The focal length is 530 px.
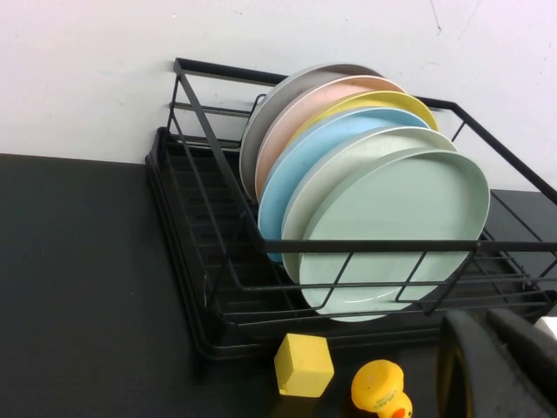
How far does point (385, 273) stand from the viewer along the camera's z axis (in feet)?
1.617

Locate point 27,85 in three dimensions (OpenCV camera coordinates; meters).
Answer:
(-0.254, -0.138, 0.546)

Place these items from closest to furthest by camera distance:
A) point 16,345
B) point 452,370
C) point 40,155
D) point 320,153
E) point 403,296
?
point 452,370, point 16,345, point 320,153, point 403,296, point 40,155

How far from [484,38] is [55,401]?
686 millimetres

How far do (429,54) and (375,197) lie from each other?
1.132 feet

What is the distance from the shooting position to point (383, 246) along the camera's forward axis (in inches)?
16.11

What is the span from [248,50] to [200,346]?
13.73 inches

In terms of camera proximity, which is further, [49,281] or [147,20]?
[147,20]

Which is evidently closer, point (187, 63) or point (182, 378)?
point (182, 378)

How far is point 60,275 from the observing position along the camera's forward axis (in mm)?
451

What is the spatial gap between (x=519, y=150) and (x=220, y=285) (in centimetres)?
66.8

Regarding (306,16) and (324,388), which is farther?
(306,16)

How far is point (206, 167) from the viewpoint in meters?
0.646

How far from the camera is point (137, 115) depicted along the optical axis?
0.613 meters

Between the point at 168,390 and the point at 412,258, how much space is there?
0.812 ft

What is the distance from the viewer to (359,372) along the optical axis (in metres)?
0.440

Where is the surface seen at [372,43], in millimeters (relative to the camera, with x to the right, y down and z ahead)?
(123, -224, 672)

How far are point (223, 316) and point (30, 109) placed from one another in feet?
1.049

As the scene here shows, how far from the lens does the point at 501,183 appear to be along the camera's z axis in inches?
37.34

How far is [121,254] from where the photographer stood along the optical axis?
49.4 centimetres

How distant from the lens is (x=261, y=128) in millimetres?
514

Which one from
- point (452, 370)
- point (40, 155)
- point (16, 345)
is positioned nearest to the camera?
point (452, 370)

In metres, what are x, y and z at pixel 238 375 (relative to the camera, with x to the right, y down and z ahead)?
(-0.030, 0.125, 0.428)
